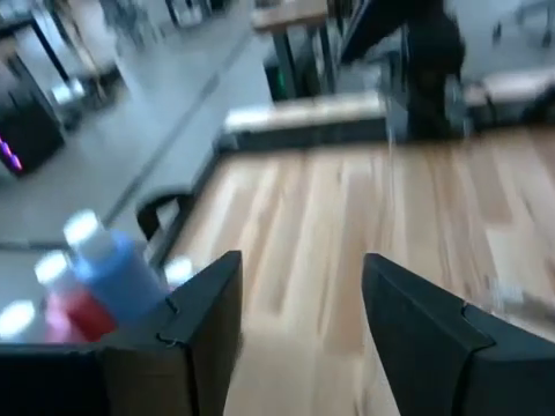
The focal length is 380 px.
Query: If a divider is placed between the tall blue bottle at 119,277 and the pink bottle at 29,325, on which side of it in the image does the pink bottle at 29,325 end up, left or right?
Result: left
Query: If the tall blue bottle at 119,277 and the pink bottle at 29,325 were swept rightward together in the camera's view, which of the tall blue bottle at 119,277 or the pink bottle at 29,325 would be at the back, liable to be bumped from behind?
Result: the pink bottle
